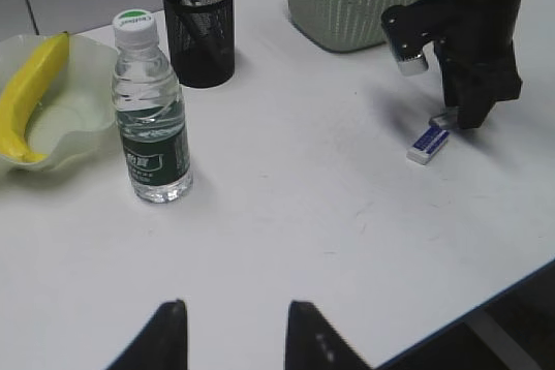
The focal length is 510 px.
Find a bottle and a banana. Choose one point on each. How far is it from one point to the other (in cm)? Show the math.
Bottle: pixel (147, 95), depth ≈ 39.8 cm
Banana: pixel (25, 88), depth ≈ 54.2 cm
Difference in the image plane ≈ 15.5 cm
Depth difference = 54.2 − 39.8 = 14.4 cm
Straight-line distance = √(difference in the image plane² + depth difference²) = √(15.5² + 14.4²) = 21.2 cm
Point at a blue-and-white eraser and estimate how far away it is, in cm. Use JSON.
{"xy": [434, 137], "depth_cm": 51.3}
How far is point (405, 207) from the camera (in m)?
0.47
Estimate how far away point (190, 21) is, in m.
0.54
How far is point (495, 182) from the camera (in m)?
0.49
